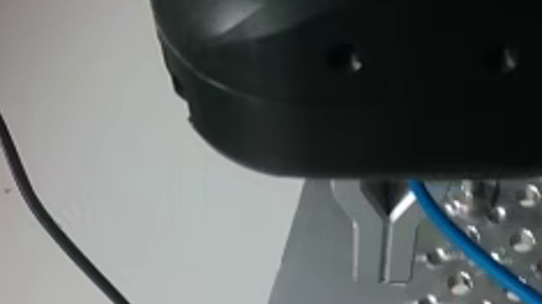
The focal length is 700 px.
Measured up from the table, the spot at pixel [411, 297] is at 0.0cm.
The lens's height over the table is 23.5cm.
